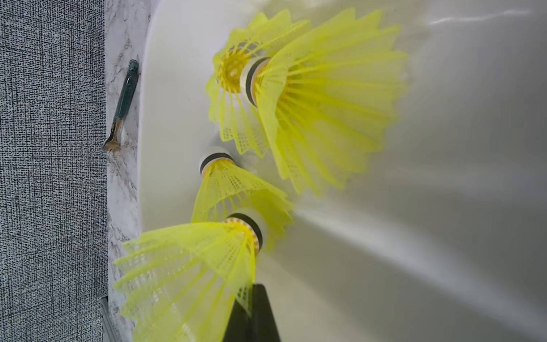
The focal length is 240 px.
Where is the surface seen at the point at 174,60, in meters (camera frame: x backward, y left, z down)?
(-0.154, 0.066, -0.069)

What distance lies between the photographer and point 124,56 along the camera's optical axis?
37.0 cm

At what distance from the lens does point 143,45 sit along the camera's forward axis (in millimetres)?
313

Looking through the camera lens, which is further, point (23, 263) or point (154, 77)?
point (23, 263)

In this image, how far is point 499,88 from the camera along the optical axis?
8.6cm

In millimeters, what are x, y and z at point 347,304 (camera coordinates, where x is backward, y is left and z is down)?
(-132, -37, 64)

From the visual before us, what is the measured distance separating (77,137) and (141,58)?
0.317 metres

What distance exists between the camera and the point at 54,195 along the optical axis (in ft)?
1.587

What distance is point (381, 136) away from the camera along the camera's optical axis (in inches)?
4.31

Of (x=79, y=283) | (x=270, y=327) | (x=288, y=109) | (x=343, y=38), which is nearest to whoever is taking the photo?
(x=270, y=327)

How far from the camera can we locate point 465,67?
3.56 inches

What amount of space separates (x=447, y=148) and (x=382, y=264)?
0.178 ft

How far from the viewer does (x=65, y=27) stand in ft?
1.482

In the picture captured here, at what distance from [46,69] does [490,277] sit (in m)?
0.676

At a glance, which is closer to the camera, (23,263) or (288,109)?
(288,109)

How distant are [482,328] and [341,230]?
0.190ft

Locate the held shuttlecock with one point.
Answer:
(188, 285)

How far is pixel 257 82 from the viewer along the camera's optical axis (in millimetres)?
114
